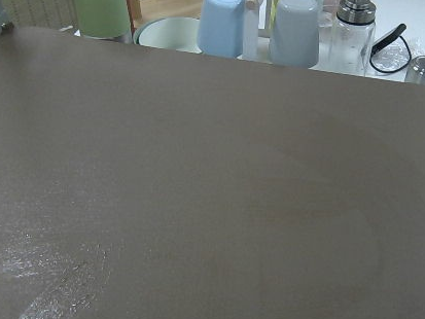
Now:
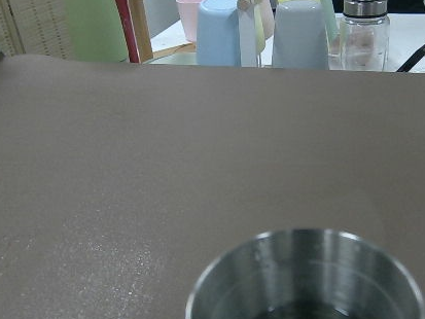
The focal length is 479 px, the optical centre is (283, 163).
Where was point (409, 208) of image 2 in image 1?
[392, 227]
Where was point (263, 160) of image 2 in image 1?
[281, 174]
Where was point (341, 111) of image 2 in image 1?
[336, 123]
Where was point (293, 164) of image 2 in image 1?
[305, 179]
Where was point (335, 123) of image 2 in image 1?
[333, 137]
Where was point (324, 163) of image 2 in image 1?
[328, 180]
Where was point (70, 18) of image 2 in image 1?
out of view
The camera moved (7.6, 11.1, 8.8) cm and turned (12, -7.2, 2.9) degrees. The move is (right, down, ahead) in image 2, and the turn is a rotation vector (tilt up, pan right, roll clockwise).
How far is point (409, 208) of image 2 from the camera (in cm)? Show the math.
Match in image 1: (392, 227)
Lens distortion: small
With the camera's turn undone = (392, 227) rotated by (-12, 7.2, -2.9) degrees = (471, 331)
Parallax in y = 331 - 208 = 123 px
Pixels from centre = 331 - 163 = 168 px
Depth = (focal length * move down - pixels from centre * move ahead) / parallax = (479 * 11.1 - 168 * 8.8) / 123 = (5316.9 - 1478.4) / 123 = 3838.5 / 123 = 31.2 cm
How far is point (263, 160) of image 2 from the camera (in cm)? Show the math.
Match in image 1: (281, 174)
Lens distortion: small
With the camera's turn undone = (281, 174) rotated by (-12, 7.2, -2.9) degrees = (346, 275)
Parallax in y = 275 - 160 = 115 px
Pixels from centre = 275 - 163 = 112 px
Depth = (focal length * move down - pixels from centre * move ahead) / parallax = (479 * 11.1 - 112 * 8.8) / 115 = (5316.9 - 985.6) / 115 = 4331.3 / 115 = 37.7 cm
